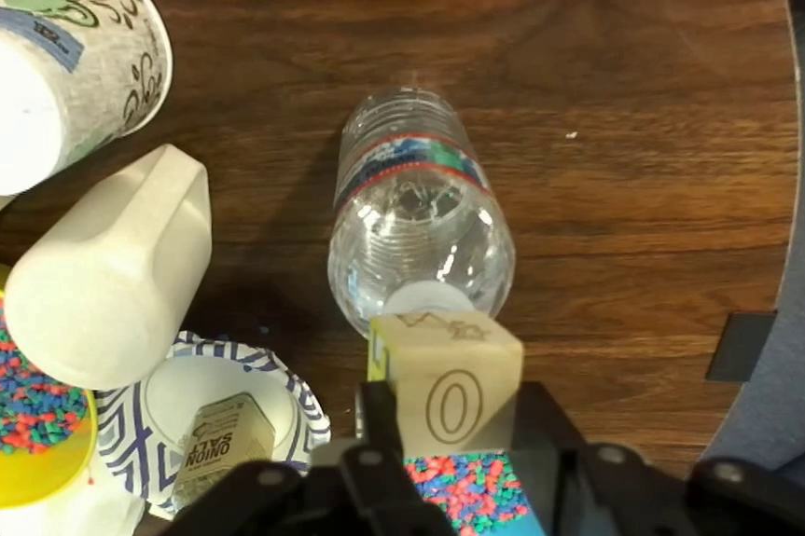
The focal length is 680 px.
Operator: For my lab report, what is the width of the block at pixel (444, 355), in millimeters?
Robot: 30 mm
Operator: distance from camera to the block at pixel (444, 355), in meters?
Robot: 0.155 m
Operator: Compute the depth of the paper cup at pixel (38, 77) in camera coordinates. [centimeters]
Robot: 24.3 cm
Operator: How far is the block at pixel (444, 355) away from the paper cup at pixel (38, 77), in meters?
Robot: 0.184 m
